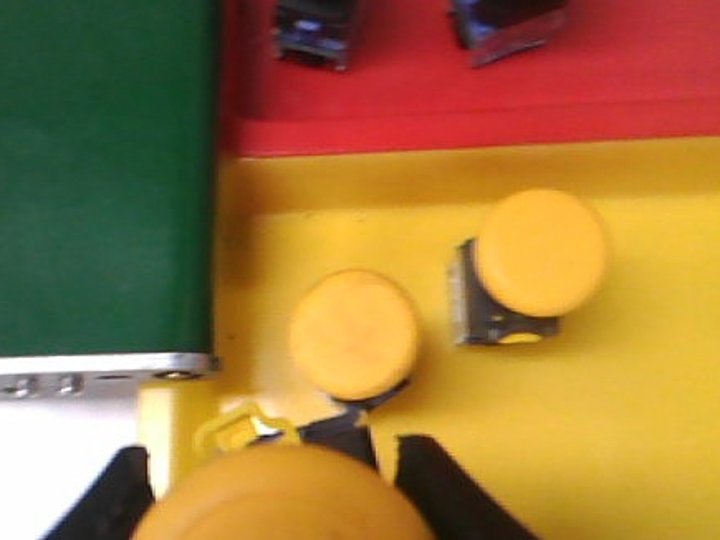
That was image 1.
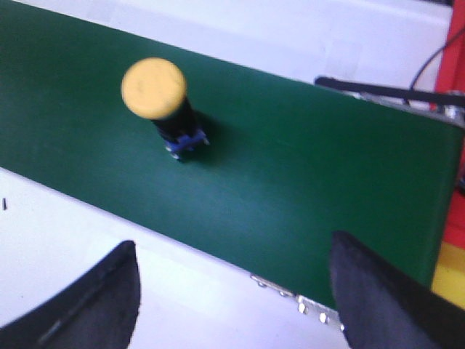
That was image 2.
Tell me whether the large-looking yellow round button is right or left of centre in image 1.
Right
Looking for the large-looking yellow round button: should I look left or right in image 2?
Left
